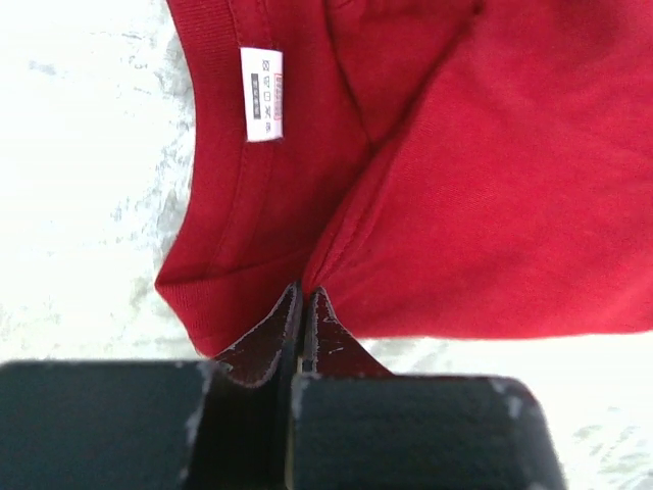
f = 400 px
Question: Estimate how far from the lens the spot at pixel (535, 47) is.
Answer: The distance from the camera to the spot at pixel (535, 47) is 13.8cm.

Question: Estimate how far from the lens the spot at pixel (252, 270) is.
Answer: The distance from the camera to the spot at pixel (252, 270) is 15.4cm.

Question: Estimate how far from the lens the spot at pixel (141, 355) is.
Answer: The distance from the camera to the spot at pixel (141, 355) is 16.8cm.

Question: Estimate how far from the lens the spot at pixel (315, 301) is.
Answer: The distance from the camera to the spot at pixel (315, 301) is 12.3cm.

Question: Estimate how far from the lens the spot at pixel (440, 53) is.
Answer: The distance from the camera to the spot at pixel (440, 53) is 13.3cm.

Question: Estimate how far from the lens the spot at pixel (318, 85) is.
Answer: The distance from the camera to the spot at pixel (318, 85) is 12.7cm.

